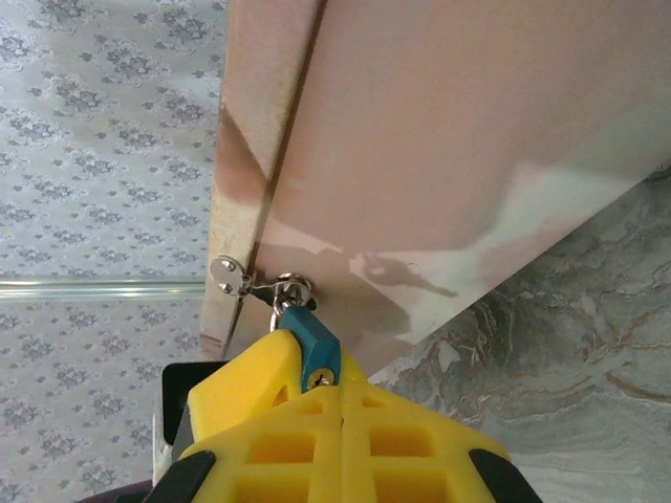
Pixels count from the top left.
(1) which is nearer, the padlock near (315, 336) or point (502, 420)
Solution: the padlock near (315, 336)
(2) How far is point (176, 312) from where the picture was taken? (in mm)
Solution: 839 mm
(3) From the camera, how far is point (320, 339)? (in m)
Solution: 0.102 m
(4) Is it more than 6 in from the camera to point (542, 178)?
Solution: no
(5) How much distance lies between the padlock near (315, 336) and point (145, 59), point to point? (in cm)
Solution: 49.5 cm
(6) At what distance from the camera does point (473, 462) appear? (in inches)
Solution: 2.4 in
